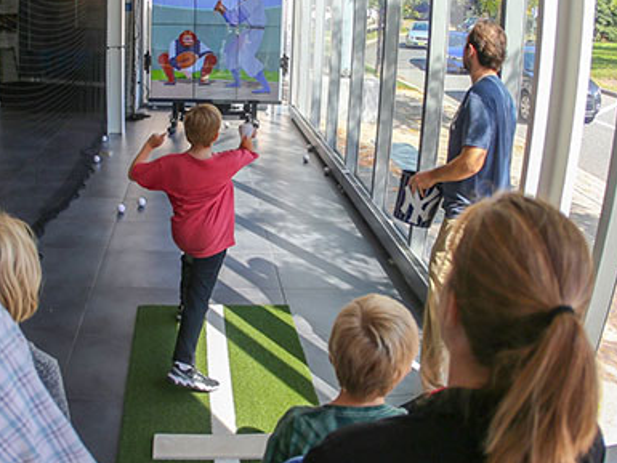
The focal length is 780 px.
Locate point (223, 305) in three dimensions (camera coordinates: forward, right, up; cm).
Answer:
(495, -55, -47)

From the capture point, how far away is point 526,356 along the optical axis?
0.98m

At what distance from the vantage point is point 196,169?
11.7ft

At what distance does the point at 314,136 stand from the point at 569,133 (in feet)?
21.8

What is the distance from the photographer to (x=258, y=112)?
1205 centimetres

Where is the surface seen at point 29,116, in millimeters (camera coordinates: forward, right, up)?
(11802, -4390, 1824)

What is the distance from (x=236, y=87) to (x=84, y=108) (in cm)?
503

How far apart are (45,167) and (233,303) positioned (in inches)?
177

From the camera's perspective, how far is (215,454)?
3.35 m

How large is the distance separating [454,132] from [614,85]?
0.70 metres

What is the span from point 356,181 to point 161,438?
446 centimetres

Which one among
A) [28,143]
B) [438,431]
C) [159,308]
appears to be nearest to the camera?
[438,431]

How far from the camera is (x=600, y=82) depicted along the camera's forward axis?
10.7ft

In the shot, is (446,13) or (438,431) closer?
(438,431)

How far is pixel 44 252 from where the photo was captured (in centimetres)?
570

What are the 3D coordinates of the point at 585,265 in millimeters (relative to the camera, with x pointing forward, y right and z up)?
(1078, 357, -44)

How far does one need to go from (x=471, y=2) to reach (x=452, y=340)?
4109 mm

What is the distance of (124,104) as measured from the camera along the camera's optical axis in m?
10.4

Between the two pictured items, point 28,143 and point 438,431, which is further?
point 28,143

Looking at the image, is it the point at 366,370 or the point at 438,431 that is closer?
the point at 438,431

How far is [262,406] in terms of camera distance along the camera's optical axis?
379 cm

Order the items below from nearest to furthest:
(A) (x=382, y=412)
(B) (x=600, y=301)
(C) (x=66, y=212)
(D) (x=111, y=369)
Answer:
(A) (x=382, y=412), (B) (x=600, y=301), (D) (x=111, y=369), (C) (x=66, y=212)

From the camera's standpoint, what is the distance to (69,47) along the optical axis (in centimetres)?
1352
